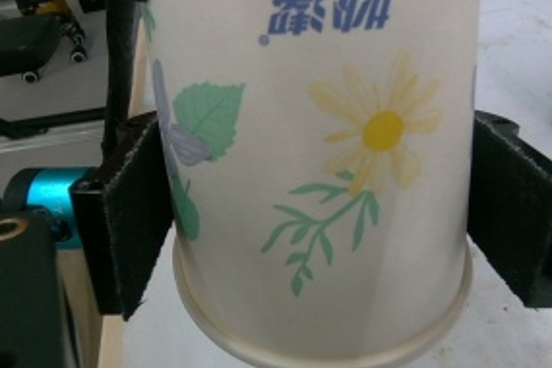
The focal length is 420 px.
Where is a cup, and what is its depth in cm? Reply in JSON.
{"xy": [314, 22], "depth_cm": 6.4}
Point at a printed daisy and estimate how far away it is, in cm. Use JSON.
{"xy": [382, 117], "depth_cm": 7.0}
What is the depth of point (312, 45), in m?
0.07
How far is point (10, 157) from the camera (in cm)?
143.4
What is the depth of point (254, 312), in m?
0.09
